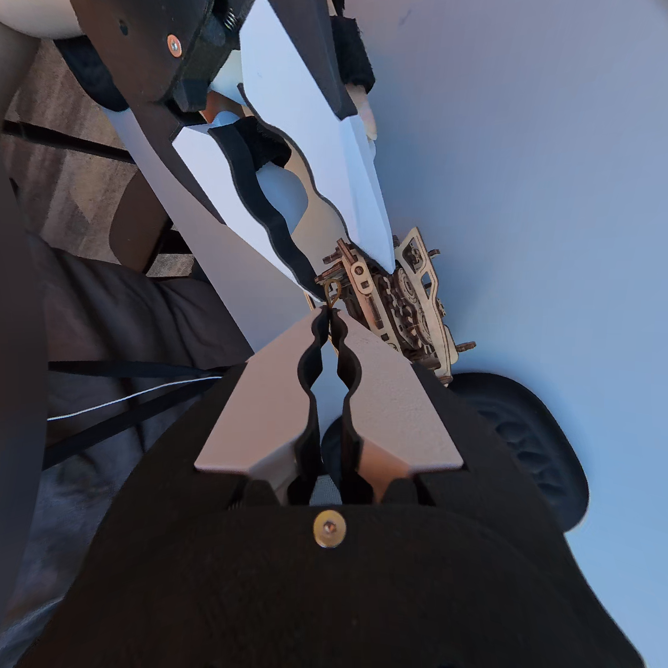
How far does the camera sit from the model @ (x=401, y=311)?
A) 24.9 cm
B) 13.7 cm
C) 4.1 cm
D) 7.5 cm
B
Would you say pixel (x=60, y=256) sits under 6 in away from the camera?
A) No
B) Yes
A
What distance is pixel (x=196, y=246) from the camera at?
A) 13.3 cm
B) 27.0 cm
B
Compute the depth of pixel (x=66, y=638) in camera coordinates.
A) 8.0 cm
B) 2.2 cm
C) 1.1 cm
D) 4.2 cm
D
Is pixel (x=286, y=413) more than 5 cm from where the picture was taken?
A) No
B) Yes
B
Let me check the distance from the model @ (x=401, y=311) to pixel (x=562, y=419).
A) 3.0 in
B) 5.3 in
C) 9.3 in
B
